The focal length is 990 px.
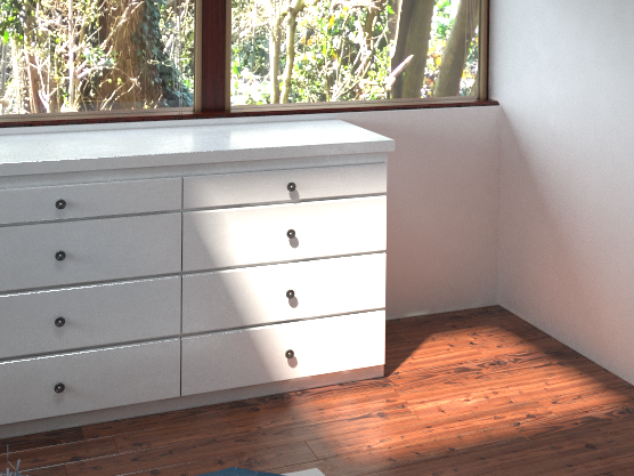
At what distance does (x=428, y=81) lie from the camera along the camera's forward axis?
444cm

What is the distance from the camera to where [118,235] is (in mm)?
3396

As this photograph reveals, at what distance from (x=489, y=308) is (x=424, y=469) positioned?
1519mm

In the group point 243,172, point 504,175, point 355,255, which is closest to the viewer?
point 243,172

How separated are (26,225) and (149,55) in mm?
996

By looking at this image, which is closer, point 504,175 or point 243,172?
point 243,172

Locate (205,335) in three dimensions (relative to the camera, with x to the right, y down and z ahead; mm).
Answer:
(-373, 313, 3588)

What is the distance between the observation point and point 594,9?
12.1 feet

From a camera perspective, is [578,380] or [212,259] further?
[578,380]

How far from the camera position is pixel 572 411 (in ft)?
11.8

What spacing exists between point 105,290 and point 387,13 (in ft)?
5.66

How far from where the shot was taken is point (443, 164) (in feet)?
14.5

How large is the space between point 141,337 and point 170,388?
0.68 feet

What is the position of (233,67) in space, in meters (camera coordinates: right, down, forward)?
(-0.35, -0.69, 4.12)

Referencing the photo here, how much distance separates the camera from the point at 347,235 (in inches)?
145

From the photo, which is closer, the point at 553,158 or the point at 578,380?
the point at 578,380

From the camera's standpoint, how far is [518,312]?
178 inches

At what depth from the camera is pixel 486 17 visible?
444 cm

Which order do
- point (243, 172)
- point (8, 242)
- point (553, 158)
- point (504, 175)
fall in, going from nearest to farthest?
point (8, 242)
point (243, 172)
point (553, 158)
point (504, 175)

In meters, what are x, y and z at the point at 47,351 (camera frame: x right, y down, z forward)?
(-0.85, 0.34, 3.41)

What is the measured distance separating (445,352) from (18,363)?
1.62 metres

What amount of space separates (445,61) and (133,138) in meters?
1.51

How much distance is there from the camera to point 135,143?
3580 millimetres
